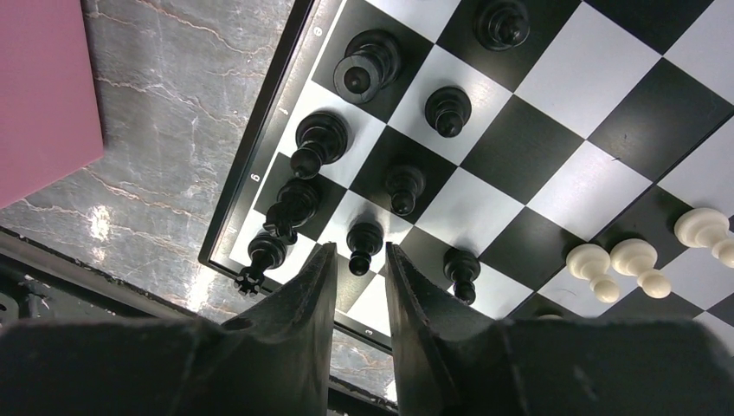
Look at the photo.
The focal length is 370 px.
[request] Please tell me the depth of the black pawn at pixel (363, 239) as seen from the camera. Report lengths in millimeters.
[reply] Around 155 millimeters
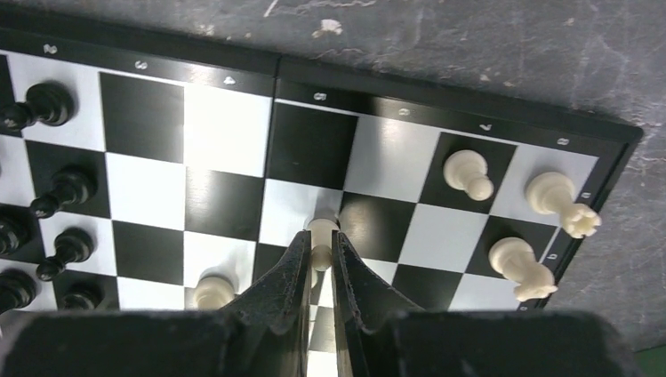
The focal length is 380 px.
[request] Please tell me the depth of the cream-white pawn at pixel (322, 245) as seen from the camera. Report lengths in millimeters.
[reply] Around 145 millimeters
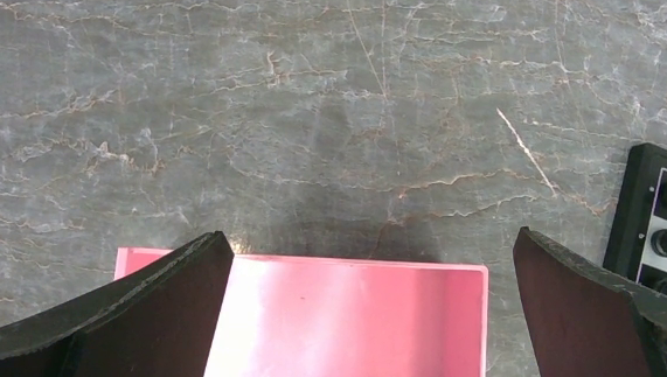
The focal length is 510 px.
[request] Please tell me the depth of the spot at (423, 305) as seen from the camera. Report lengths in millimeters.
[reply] Around 298 millimeters
